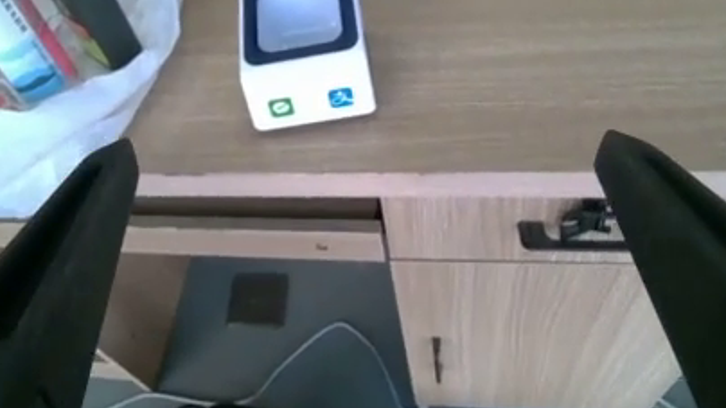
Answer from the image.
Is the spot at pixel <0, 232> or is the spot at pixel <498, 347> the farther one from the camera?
spot at pixel <498, 347>
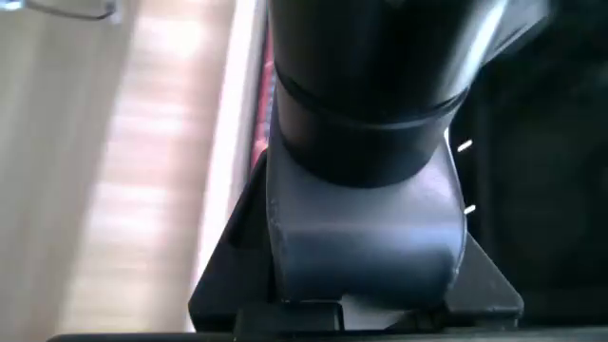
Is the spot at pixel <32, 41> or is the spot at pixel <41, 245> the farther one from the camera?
spot at pixel <41, 245>
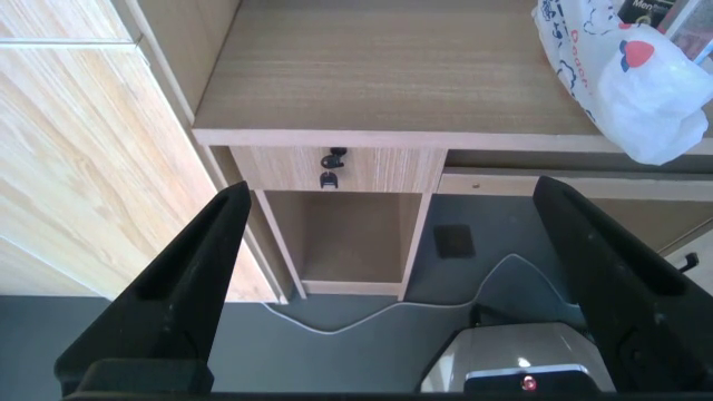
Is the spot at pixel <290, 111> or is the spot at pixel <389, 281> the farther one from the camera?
spot at pixel <389, 281>
